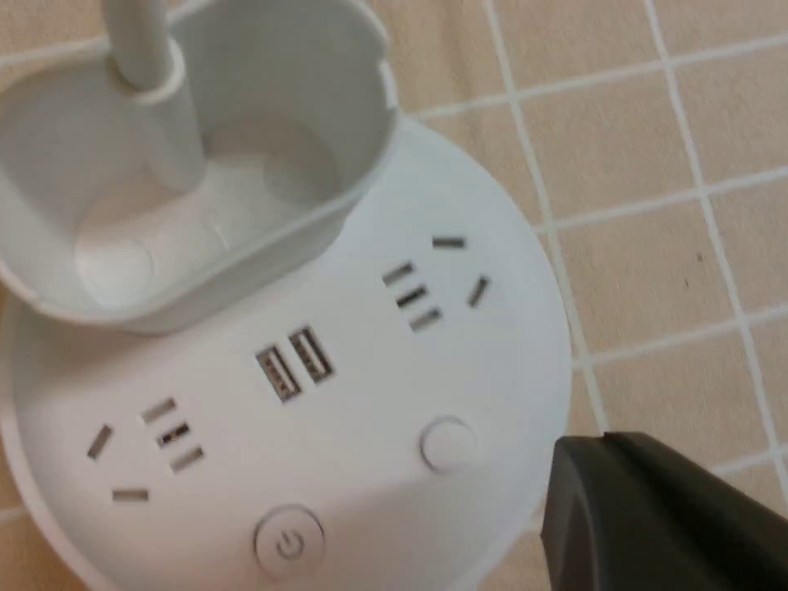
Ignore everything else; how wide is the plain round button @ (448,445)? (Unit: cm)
1.2 centimeters
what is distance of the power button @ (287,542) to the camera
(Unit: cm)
15.5 centimeters
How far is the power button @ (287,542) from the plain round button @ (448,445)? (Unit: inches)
1.6 inches
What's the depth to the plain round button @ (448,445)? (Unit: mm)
160 millimeters
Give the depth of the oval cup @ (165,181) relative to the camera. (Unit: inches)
6.2 inches
